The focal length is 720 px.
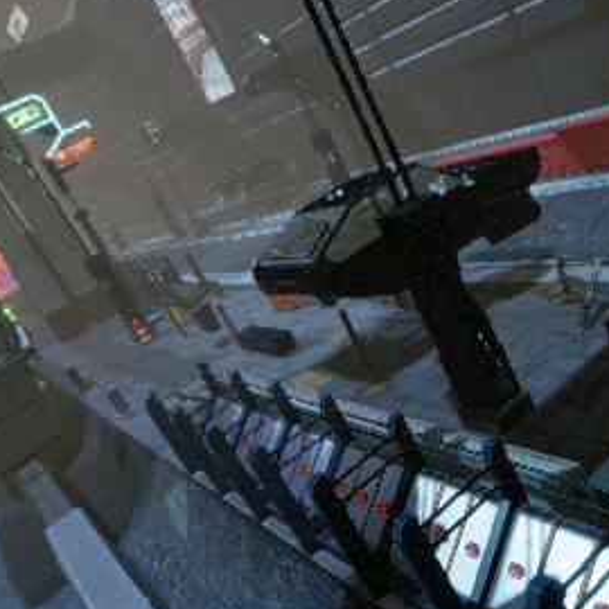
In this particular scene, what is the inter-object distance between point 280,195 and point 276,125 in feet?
10.5

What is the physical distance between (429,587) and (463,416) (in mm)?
3210

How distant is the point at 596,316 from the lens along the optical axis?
27.9ft

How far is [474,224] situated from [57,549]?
7805 mm

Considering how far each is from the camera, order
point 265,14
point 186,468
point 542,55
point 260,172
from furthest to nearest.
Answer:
point 260,172
point 265,14
point 542,55
point 186,468

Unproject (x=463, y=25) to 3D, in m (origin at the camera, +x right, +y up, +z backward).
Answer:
(4.80, 8.01, -21.70)

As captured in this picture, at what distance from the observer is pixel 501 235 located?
9687mm

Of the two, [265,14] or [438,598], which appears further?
[265,14]

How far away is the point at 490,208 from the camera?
966 centimetres

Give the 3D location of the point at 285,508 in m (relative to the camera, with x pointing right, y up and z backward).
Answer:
(-0.15, -1.95, -6.68)

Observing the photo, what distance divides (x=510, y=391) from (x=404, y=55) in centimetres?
1958

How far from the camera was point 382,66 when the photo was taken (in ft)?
84.6

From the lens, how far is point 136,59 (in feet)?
141

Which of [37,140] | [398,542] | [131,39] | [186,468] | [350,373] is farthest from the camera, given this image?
[37,140]

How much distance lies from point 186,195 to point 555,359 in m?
42.9

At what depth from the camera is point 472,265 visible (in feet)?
41.1

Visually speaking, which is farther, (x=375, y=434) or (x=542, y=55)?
(x=542, y=55)

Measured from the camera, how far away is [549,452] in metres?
6.50

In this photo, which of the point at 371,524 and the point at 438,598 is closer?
the point at 438,598

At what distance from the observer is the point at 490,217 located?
9.65 m

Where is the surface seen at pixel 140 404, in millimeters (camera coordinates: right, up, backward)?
(-3135, -2066, -14587)

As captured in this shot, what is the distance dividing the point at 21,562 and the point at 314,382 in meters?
6.64

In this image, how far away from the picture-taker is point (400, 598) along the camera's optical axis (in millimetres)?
5642
